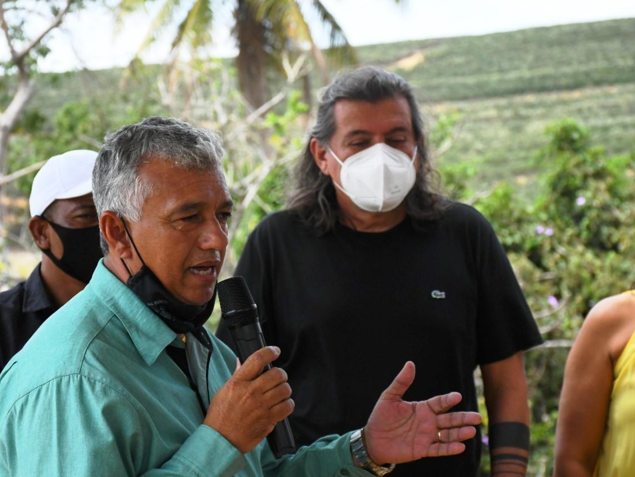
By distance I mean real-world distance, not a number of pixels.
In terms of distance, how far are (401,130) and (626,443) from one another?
4.03 ft

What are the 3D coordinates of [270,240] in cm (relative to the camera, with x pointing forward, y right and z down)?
(280, -16, 1)

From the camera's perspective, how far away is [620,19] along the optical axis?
16.9m

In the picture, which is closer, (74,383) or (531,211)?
(74,383)

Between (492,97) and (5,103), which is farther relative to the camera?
(492,97)

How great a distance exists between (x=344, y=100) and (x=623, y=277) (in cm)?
511

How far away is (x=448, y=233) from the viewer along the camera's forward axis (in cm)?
275

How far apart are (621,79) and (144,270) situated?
15303 mm

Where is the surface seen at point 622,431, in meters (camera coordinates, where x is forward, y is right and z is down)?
(2.41, 0.90, 0.57)

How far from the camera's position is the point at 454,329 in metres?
2.61

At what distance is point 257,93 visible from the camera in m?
13.5

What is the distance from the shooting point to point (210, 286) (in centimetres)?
171

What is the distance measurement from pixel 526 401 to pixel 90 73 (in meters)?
7.02

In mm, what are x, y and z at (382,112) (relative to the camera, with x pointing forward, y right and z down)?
(2786, 222, -431)

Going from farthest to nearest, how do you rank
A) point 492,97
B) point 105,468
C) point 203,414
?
point 492,97 > point 203,414 > point 105,468

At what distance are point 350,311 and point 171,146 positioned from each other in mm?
1125

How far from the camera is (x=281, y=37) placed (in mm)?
13436

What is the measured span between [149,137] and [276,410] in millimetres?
616

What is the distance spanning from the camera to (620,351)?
248cm

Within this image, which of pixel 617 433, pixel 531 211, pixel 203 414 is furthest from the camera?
pixel 531 211

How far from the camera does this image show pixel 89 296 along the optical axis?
1.63 meters

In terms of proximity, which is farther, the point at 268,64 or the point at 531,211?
the point at 268,64

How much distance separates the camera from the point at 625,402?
2.41 meters
